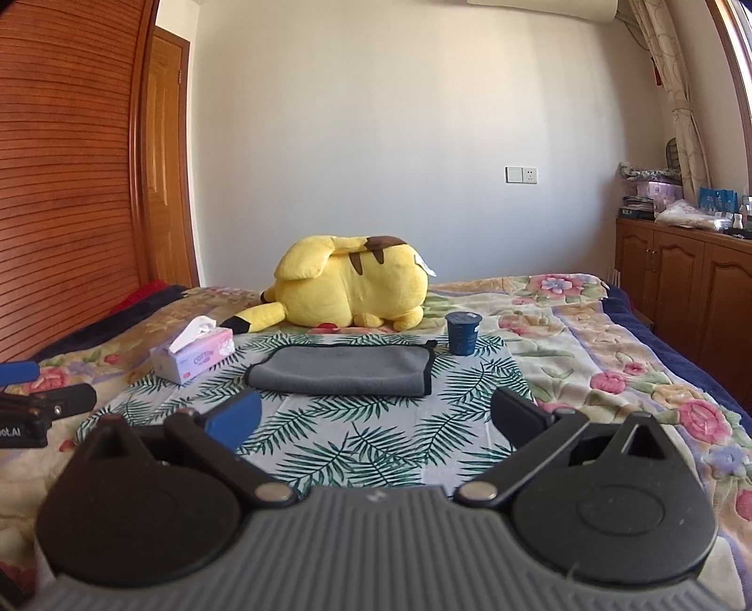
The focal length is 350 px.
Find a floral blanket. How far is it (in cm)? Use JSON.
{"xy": [578, 359], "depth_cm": 56.7}
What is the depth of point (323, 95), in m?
1.562
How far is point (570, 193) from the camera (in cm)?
152.8
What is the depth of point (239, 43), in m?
1.497
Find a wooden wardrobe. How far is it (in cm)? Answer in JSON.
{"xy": [97, 179], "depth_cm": 70.1}
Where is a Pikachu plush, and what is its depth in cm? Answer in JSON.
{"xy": [369, 283], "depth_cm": 79.4}
